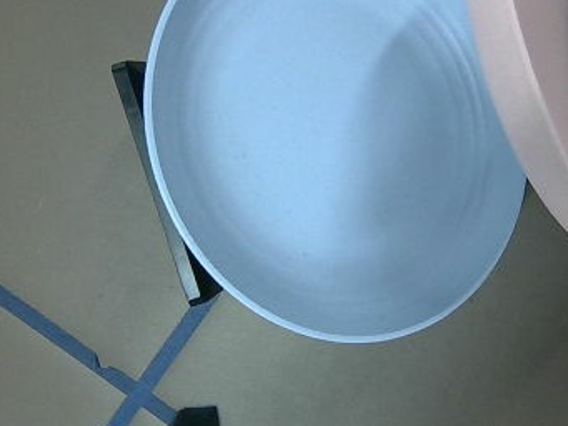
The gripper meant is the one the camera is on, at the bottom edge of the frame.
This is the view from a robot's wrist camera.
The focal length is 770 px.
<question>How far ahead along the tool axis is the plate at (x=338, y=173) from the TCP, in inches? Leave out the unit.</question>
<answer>8.9</answer>
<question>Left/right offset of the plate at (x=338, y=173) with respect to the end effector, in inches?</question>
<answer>left by 1.5</answer>
